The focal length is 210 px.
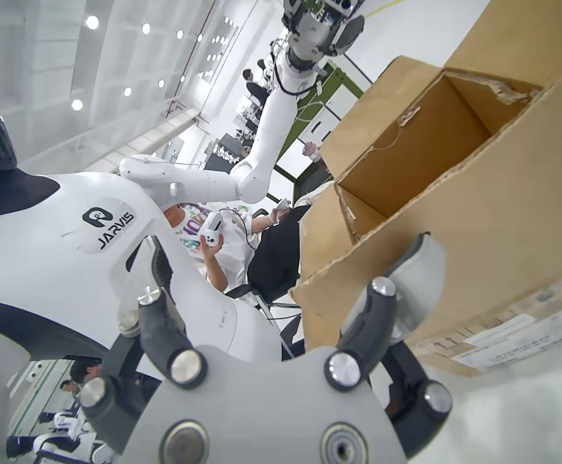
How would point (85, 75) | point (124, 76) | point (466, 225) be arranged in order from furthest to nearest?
point (124, 76) > point (85, 75) > point (466, 225)

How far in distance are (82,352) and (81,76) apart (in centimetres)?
522.7

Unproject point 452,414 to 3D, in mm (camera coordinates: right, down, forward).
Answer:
(217, 229, 216)

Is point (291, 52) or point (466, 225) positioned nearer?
point (466, 225)

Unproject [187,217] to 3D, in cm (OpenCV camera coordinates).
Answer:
(-38.0, -2.6, 93.5)

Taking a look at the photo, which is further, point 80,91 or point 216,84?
point 216,84

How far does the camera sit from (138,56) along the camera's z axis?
4.21m

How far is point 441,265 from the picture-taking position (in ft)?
0.26

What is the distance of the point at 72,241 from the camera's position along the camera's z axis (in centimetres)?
24.9

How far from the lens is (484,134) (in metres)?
0.32

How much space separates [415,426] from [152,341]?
8.3cm

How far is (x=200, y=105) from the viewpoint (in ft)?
20.07

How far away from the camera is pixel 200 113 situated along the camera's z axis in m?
6.13

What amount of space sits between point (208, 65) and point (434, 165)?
23.320ft

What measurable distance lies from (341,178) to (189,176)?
37.0 cm

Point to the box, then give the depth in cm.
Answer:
(461, 219), 9.1 cm

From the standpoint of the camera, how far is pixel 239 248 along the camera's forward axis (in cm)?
96.3

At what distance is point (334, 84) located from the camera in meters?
0.79

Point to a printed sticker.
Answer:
(502, 333)
